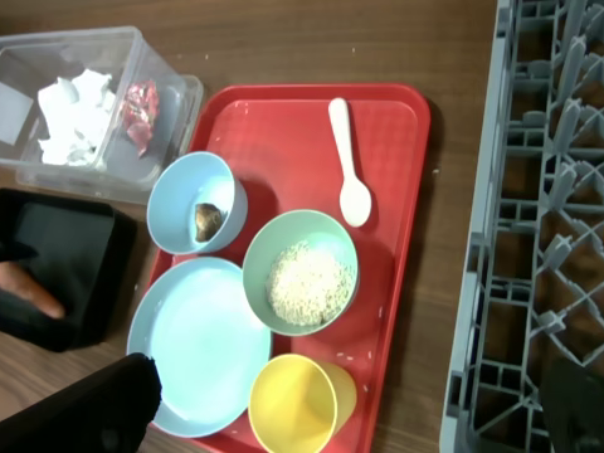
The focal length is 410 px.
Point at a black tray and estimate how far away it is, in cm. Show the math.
Pixel: (78, 233)
Edge pixels: (40, 345), (63, 197)
Span in the image = √((63 − 40)² + (345 − 197)²) = 150 px
Real span ≈ 20.0 cm
Depth = focal length × real span ÷ span in the image = 410 × 20.0 ÷ 150 = 54.7 cm
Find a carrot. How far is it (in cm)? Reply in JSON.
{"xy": [8, 277], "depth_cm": 44.6}
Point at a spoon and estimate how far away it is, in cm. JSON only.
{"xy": [355, 194], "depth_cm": 42.5}
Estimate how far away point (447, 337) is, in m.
0.37
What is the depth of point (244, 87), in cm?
50.9
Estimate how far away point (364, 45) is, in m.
0.49
